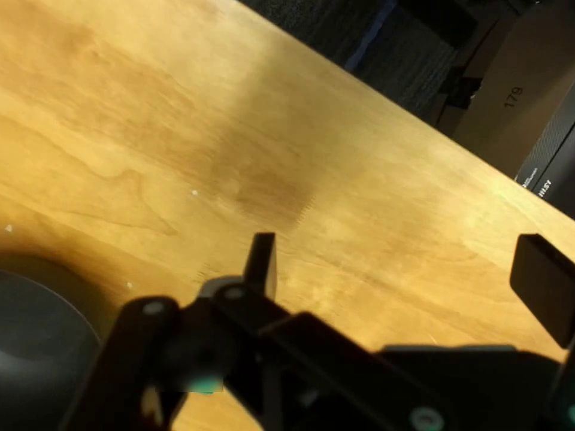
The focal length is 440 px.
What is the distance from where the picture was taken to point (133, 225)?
1.254 ft

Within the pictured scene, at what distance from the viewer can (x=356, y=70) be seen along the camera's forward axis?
105.5cm

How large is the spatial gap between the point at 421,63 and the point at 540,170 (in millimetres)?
376

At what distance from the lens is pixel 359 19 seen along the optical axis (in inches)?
39.83

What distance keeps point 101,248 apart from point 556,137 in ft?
3.199

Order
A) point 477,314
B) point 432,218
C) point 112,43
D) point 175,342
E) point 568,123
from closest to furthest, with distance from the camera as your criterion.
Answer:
point 175,342 → point 112,43 → point 432,218 → point 477,314 → point 568,123

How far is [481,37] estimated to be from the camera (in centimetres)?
91.5

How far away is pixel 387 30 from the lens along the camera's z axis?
1.020 meters

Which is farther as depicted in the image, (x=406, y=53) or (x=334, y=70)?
(x=406, y=53)

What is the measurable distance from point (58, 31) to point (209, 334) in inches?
12.13

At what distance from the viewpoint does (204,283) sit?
1.301ft

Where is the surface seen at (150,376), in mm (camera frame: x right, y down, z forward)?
(-26, 31, 87)

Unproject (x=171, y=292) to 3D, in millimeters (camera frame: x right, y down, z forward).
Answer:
(-105, 70, 405)

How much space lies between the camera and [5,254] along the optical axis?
0.389 meters

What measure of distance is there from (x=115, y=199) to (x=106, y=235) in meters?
0.035

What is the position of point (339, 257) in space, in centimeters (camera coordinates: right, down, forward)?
(4.7, 3.8, 39.6)

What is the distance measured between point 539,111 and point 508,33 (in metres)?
0.214

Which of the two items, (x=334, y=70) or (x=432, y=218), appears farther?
(x=432, y=218)

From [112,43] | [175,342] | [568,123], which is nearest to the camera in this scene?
[175,342]

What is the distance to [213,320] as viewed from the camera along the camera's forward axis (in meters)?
0.112

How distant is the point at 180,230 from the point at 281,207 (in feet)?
0.291

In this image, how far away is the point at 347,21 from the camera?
1.014m

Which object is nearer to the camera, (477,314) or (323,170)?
(323,170)
